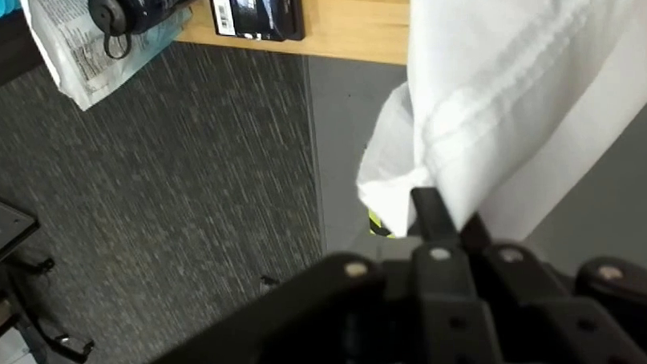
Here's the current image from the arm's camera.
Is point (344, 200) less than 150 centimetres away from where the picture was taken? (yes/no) No
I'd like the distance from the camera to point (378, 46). Approximately 88 centimetres
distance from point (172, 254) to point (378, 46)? Approximately 271 centimetres
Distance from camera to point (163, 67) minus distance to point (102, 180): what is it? Approximately -69 centimetres
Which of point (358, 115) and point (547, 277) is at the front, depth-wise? Point (547, 277)
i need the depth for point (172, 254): Approximately 336 centimetres
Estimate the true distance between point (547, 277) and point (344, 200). Approximately 241 centimetres
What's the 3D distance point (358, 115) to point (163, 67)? Approximately 92 centimetres
